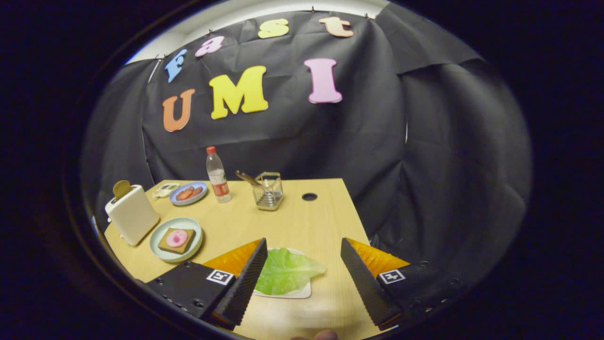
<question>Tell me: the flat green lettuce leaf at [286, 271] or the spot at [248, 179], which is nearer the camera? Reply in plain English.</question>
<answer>The closer one is the flat green lettuce leaf.</answer>
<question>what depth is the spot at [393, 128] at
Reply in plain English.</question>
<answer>Close to 65.9cm.</answer>
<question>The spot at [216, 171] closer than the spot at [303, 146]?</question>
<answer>Yes.</answer>
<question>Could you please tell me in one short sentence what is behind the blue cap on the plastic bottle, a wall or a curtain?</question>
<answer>The bottle's cap is actually red, and behind it is a black curtain-like cloth.</answer>
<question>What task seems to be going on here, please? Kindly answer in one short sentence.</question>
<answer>Someone or a robot seems to be preparing food, perhaps a sandwich, with a gripper.</answer>
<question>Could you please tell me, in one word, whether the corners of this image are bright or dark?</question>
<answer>Dark</answer>
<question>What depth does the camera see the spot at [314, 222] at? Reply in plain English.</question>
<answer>40.0cm from the camera.</answer>
